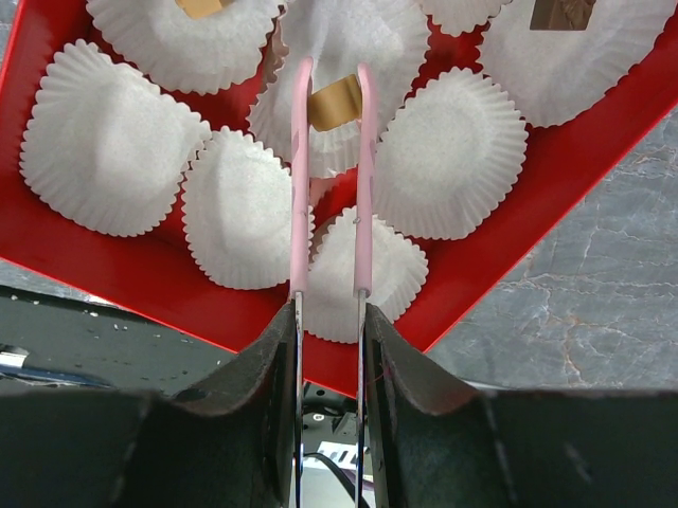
The spot at pixel (515,140) is how far from the camera?
Answer:
~7.6 in
Relative to the camera, is the spot at pixel (337,398) farther off than the spot at pixel (445,184)?
Answer:
yes
What's the extra depth of the spot at pixel (465,103) beyond the spot at pixel (653,121)?
Answer:
~1.7 in
depth of the spot at pixel (61,21)
Answer:
~5.7 in
Looking at this photo, what's the depth of the spot at pixel (305,145)?
Answer:
~5.8 in
distance from the spot at pixel (465,103) to the spot at pixel (337,398)?
Answer:
~8.6 in
